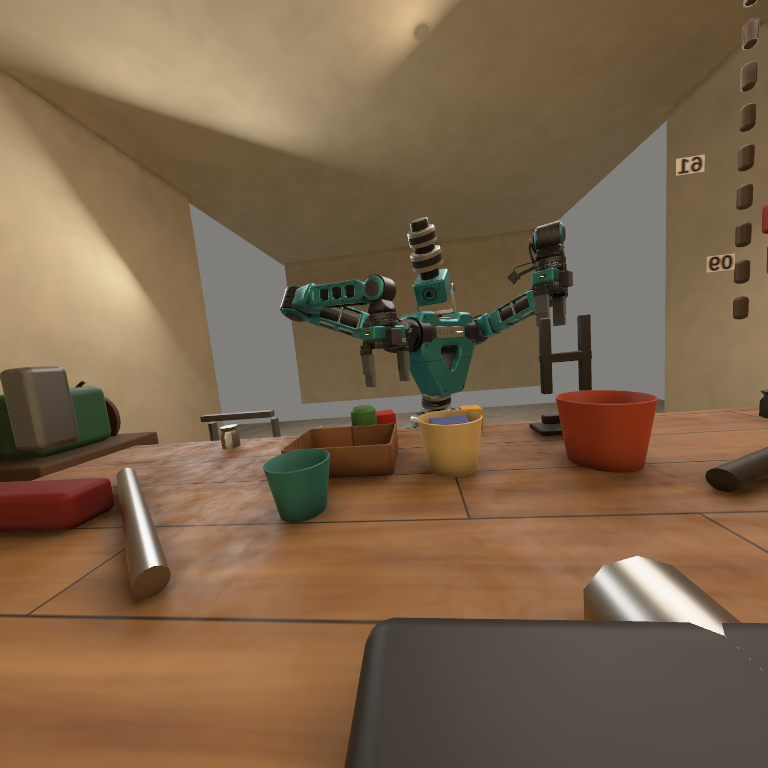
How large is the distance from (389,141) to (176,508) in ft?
13.436

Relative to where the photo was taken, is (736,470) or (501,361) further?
(501,361)

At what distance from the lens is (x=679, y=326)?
326.3cm

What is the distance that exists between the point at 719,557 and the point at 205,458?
2.478ft

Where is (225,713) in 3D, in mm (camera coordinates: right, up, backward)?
(-86, -179, -153)

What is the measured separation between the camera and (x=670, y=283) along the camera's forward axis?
10.929 ft

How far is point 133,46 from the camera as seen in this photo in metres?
2.062

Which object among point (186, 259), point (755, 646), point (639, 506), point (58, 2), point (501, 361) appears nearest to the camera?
point (755, 646)

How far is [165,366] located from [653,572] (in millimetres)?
4209

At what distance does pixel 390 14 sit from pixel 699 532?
3300 millimetres

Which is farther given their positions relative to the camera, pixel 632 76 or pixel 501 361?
pixel 501 361

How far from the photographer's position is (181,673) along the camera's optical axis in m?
0.175

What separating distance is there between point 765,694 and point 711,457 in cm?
44.5

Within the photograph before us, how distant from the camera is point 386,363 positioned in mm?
6796

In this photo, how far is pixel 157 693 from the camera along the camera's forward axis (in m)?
0.166

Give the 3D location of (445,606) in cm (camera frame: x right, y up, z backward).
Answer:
(4.5, -16.1, -20.4)

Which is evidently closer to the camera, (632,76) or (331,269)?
(632,76)

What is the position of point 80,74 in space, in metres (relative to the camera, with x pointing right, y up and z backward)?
(-2.389, 2.437, -2.216)

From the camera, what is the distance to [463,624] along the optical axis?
129 mm

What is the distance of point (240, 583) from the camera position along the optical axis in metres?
0.244

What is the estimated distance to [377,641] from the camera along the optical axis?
4.95 inches

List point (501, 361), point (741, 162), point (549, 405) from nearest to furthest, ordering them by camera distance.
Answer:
point (741, 162) < point (549, 405) < point (501, 361)

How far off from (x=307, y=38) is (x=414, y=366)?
2.857 metres
